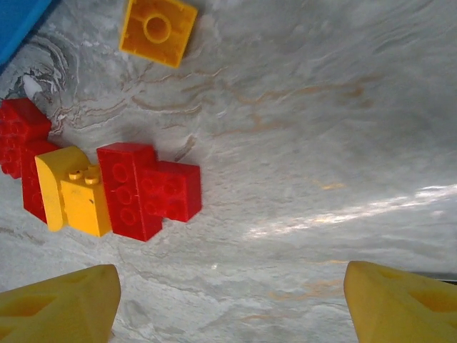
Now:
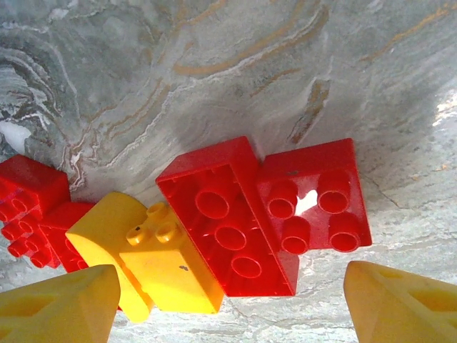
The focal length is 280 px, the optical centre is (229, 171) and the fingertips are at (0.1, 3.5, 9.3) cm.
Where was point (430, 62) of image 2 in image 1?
[235, 149]
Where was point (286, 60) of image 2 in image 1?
[181, 120]
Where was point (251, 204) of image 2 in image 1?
[137, 180]
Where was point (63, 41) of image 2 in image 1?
[83, 56]
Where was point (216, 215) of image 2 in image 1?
[120, 179]
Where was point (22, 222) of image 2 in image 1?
[10, 139]
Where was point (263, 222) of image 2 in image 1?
[140, 191]
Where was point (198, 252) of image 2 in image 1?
[104, 198]
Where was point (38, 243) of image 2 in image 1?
[13, 157]
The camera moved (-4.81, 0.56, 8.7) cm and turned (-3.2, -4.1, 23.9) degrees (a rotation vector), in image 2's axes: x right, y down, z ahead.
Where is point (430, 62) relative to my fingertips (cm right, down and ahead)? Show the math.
Same point in image 1: (235, 149)
Lens distortion: small
Without the rotation = (235, 149) rotated by (3.2, 4.1, -23.9) degrees = (242, 129)
Disparity in x = 242 - 430 = -188 px
Pixels from centre = 242 - 229 = 13 px
Depth = (focal length * move right - pixels from centre * move ahead) / disparity = (280 * (-4.81) - 13 * 8.7) / (-188) = (-1346.8 - 113.1) / (-188) = -1459.9 / (-188) = 7.8 cm
Right of the camera = (x - centre x) * depth / focal length = (430 - 229) * 7.8 / 280 = 5.6 cm
Down from the camera = (y - centre y) * depth / focal length = (62 - 171) * 7.8 / 280 = -3.0 cm
From the fingertips = (right, down, depth) - fingertips = (5.6, -3.0, 7.8) - (0.1, 3.5, 9.3) = (5.5, -6.5, -1.5) cm
Between the fingers? no
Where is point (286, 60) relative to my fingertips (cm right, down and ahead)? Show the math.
Same point in image 1: (181, 120)
Lens distortion: small
Without the rotation = (181, 120) rotated by (3.2, 4.1, -23.9) degrees = (181, 125)
Disparity in x = 181 - 286 = -105 px
Pixels from centre = 181 - 229 = -48 px
Depth = (focal length * move right - pixels from centre * move ahead) / disparity = (280 * (-4.81) - (-48) * 8.7) / (-105) = (-1346.8 - (-417.6)) / (-105) = -929.2 / (-105) = 8.8 cm
Right of the camera = (x - centre x) * depth / focal length = (286 - 229) * 8.8 / 280 = 1.8 cm
Down from the camera = (y - centre y) * depth / focal length = (60 - 171) * 8.8 / 280 = -3.5 cm
From the fingertips = (right, down, depth) - fingertips = (1.8, -3.5, 8.8) - (0.1, 3.5, 9.3) = (1.7, -7.0, -0.5) cm
Between the fingers? no
